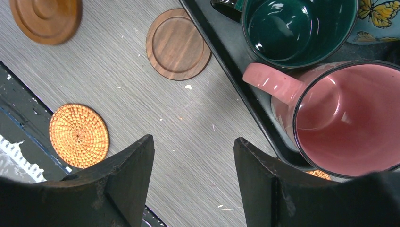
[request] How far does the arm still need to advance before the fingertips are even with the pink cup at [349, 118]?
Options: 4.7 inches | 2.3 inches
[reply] 2.3 inches
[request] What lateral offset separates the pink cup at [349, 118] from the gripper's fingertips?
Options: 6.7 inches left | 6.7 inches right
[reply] 6.7 inches right
